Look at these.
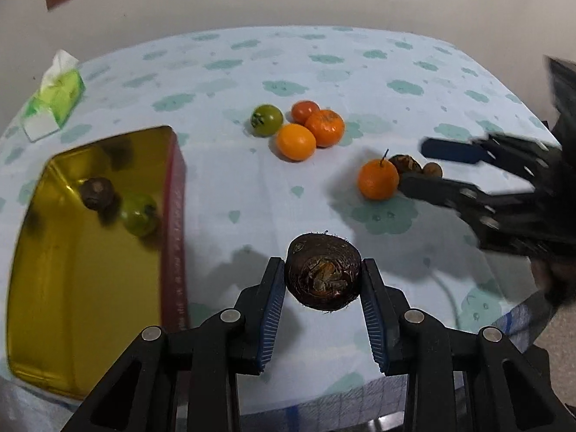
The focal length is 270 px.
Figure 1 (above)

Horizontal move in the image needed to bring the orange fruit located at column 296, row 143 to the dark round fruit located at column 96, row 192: left.
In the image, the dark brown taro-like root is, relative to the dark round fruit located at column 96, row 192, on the right.
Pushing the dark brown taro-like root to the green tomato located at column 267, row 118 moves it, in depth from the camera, farther
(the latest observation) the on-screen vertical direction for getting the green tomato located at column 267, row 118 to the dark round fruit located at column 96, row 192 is down
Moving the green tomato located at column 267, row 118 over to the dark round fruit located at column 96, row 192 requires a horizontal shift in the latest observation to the left.
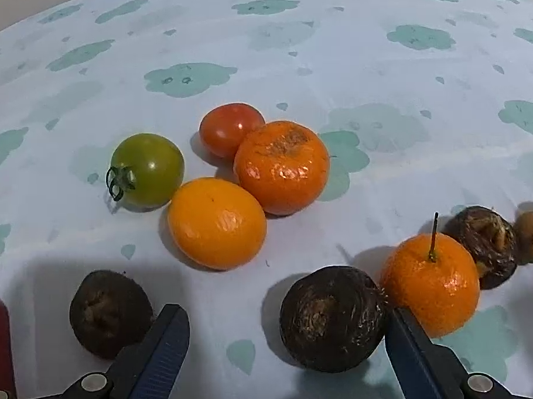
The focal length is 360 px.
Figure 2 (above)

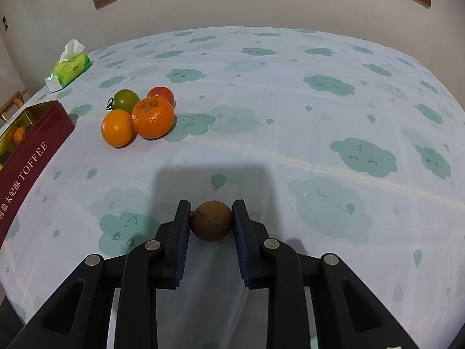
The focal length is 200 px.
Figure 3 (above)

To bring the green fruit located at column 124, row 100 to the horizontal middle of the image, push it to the right.
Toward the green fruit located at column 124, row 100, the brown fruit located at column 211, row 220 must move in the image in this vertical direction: up.
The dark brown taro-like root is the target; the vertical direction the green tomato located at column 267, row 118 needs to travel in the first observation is down.
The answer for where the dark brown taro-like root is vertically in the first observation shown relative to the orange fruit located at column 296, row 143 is down.
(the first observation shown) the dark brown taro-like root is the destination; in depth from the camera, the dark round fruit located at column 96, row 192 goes closer
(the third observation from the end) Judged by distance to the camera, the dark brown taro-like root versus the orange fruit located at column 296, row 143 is closer.
